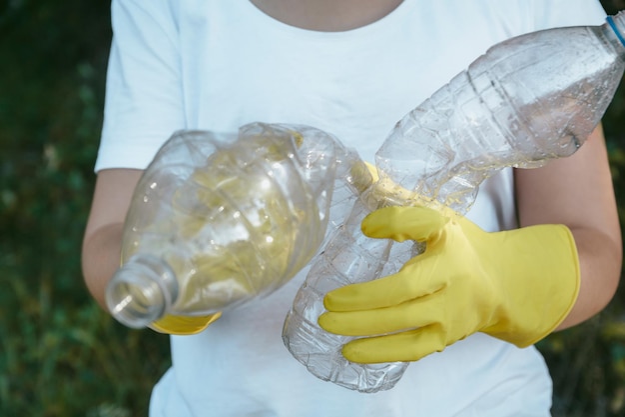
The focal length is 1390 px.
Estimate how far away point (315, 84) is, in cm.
121.2
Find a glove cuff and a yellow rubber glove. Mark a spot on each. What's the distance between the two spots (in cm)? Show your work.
Glove cuff: pixel (539, 284), depth ≈ 113.3 cm
Yellow rubber glove: pixel (456, 287), depth ≈ 107.2 cm
Gap in the image plane ≈ 7.4 cm
Depth gap = 113.3 - 107.2 = 6.1 cm
Distance = √(gap in the image plane² + depth gap²) = √(7.4² + 6.1²) = 9.6 cm
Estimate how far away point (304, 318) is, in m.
1.137
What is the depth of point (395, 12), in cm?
121.3
